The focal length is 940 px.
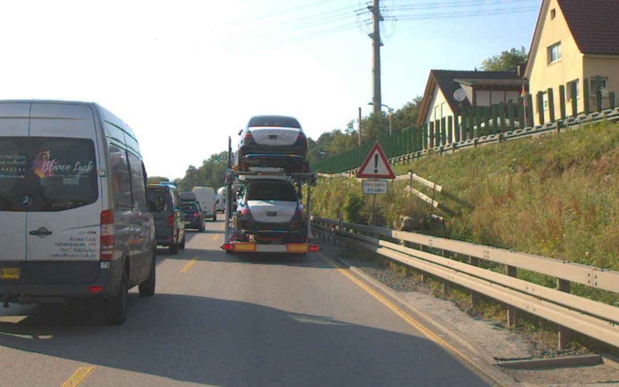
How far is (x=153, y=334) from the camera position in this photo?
35.4 feet

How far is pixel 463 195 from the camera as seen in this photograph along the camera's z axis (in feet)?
96.5

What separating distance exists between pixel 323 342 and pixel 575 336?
2.71m

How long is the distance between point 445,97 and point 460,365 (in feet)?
226

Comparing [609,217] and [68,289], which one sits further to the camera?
[609,217]

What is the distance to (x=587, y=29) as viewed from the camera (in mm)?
58907

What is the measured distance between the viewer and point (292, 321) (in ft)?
39.6

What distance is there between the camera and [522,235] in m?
19.9

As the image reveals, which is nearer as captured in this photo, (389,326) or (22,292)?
(22,292)

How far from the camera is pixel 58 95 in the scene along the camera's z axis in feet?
33.5

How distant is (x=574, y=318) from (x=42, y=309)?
6.15 metres

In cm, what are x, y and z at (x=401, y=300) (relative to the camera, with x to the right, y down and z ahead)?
(146, 162, 1490)

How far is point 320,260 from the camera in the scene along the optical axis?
24651 millimetres

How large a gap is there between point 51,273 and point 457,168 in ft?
95.7

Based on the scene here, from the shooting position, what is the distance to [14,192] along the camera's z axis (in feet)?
32.9

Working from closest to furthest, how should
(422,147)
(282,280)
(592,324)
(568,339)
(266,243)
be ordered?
(592,324) → (568,339) → (282,280) → (266,243) → (422,147)

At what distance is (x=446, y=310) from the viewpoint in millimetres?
13094

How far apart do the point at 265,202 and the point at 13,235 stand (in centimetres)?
1410

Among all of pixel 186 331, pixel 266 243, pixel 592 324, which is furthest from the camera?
pixel 266 243

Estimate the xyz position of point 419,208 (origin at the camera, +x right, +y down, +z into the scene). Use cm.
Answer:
(344, 43, 2949)

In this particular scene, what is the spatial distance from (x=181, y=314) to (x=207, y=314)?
1.21 feet

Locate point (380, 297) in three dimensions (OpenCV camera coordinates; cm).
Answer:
(116, 162, 1540)

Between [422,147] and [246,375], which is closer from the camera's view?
[246,375]
